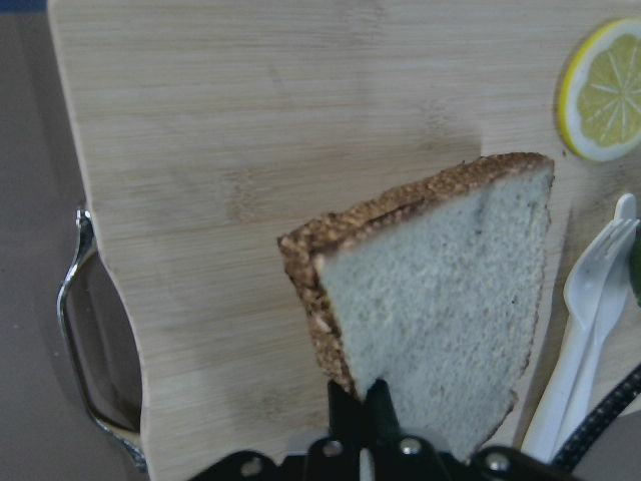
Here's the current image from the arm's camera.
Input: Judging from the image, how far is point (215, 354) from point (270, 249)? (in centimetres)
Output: ~4.7 centimetres
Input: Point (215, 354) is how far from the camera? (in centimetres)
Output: ~17.8 centimetres
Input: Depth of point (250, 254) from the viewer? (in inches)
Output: ~6.7 inches
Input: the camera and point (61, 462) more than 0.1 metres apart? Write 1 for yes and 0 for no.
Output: 1
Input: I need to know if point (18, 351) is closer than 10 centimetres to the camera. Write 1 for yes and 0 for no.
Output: 0
